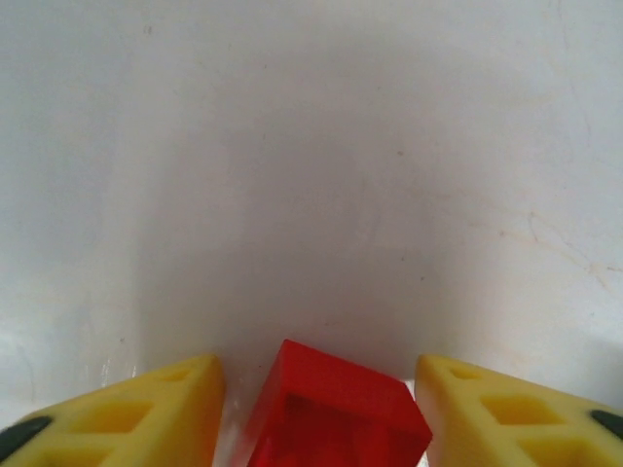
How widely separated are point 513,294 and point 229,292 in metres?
0.07

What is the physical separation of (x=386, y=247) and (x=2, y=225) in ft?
0.28

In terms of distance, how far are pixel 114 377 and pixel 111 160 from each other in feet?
0.17

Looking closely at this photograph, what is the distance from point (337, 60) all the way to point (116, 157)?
0.172 ft

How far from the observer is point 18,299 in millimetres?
88

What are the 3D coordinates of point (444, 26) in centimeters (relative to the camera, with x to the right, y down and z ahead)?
(2.8, -4.4, 8.1)

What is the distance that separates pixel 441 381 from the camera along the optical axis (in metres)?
0.08

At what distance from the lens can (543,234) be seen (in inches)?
3.60

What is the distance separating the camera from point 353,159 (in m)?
0.09

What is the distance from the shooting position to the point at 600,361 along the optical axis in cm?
9.9

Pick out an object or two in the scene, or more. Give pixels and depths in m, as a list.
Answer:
- red lego [336,408]: 0.075 m

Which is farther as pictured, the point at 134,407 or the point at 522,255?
the point at 522,255

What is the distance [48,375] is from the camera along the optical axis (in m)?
0.09

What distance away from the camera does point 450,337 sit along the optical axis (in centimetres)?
9.5

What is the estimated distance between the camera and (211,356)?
8.9cm

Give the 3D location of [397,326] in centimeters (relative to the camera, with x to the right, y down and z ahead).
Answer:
(2.1, 2.3, 9.4)
